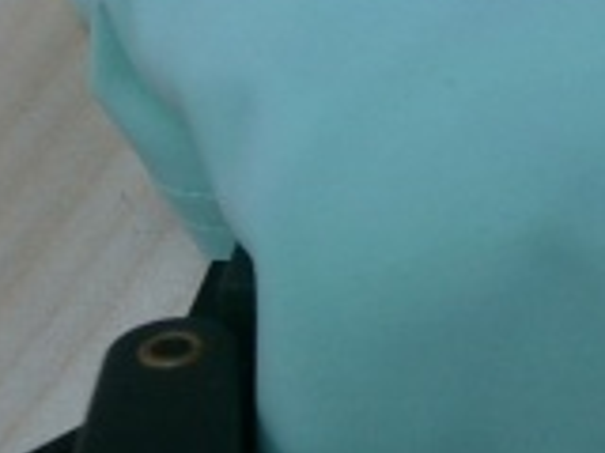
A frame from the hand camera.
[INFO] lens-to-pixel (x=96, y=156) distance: 14.3 cm
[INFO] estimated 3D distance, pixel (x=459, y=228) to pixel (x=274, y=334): 1.8 cm
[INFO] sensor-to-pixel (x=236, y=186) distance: 8.0 cm
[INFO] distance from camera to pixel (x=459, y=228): 6.8 cm
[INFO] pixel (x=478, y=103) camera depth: 7.1 cm
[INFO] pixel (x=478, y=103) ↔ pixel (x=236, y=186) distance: 2.4 cm
